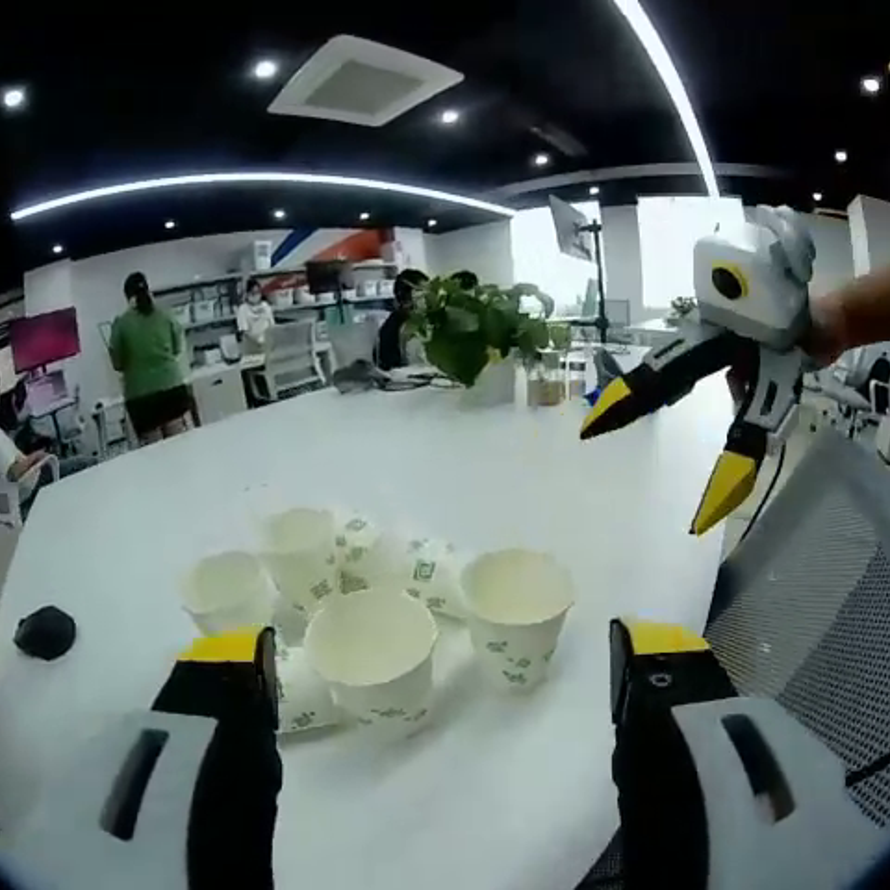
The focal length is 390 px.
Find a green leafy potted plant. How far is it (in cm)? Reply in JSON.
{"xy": [477, 332], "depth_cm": 82.5}
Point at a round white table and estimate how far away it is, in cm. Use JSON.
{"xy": [449, 473], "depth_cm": 58.0}
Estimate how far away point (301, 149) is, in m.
3.000
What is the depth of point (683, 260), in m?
4.249
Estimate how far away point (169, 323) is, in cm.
188.6
